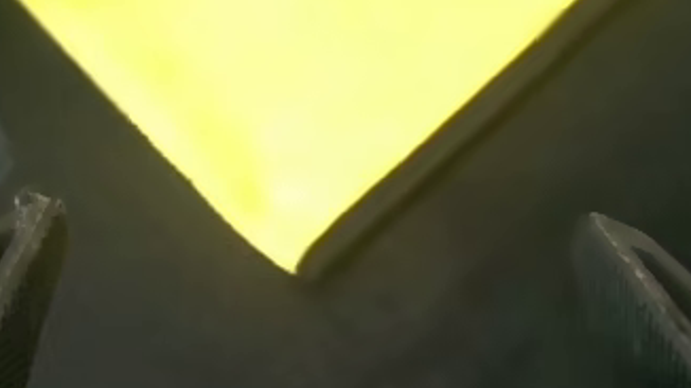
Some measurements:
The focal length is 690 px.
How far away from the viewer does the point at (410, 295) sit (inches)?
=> about 9.0 in
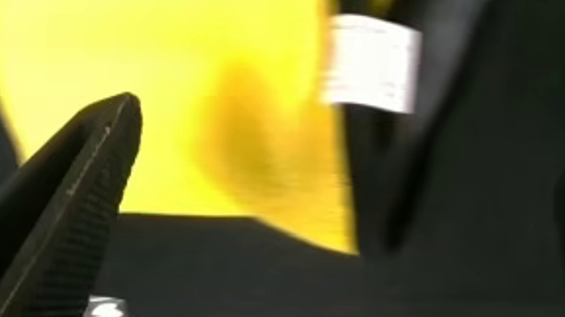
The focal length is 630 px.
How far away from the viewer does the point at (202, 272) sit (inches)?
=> about 11.0 in
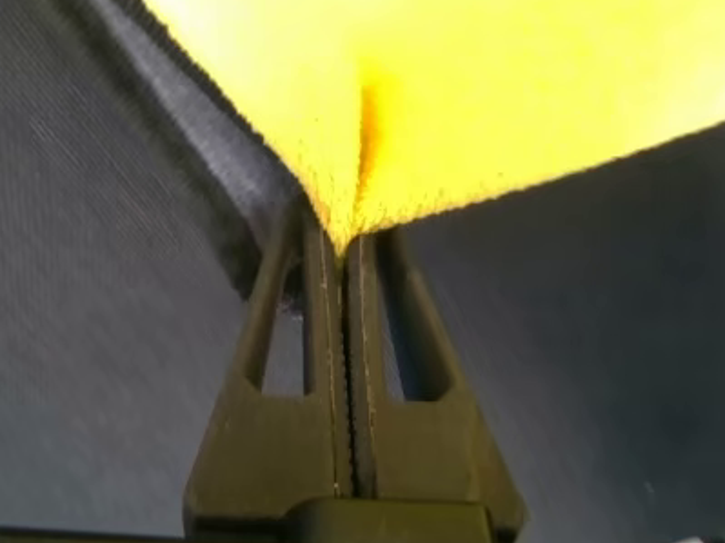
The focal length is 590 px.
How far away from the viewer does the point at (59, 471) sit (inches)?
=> about 7.5 in
